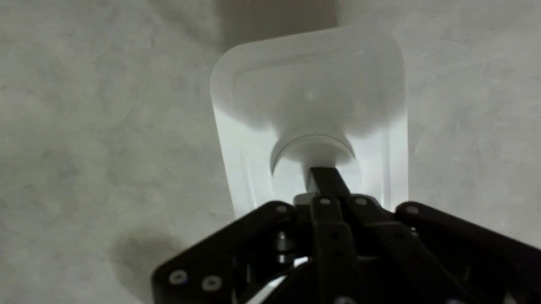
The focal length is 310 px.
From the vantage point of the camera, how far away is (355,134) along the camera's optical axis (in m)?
0.17

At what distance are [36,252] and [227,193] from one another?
0.944 feet

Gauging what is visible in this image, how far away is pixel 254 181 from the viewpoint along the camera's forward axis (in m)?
0.19

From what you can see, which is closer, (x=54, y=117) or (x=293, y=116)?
(x=293, y=116)

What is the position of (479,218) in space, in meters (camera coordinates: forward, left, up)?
(0.368, -0.247, -0.078)

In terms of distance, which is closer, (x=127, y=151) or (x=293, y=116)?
(x=293, y=116)

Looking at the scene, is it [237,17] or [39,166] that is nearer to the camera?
[237,17]

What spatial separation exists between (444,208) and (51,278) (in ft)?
1.76

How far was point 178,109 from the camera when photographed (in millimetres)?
348

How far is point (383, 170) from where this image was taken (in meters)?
0.18

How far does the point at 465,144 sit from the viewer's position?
340 mm

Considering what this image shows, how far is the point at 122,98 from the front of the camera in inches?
13.72

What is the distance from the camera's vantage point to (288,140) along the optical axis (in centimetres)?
17.7

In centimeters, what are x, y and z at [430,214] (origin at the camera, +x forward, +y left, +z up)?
(11.8, -6.1, -2.3)

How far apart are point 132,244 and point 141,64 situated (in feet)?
0.77

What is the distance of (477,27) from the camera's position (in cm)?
30.1

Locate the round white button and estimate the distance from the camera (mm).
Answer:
(287, 180), 178 mm

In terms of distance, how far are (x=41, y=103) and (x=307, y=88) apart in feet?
1.12
